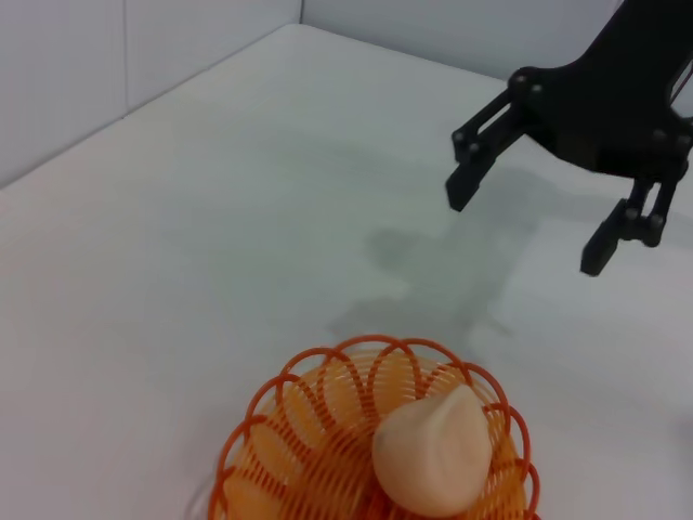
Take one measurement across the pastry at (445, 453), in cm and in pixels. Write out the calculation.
Real size ≈ 5.4 cm
Edges: (377, 479), (489, 437)
Size in the image = √((489 − 377)² + (479 − 437)²) = 120 px
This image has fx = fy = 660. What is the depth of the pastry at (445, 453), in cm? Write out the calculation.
Depth = focal length × real size ÷ size in the image = 660 × 5.4 ÷ 120 = 29.7 cm
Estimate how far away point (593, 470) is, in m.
0.368
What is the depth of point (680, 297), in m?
0.517
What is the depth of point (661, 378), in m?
0.439
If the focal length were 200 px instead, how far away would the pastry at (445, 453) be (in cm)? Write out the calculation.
Depth = focal length × real size ÷ size in the image = 200 × 5.4 ÷ 120 = 9.0 cm
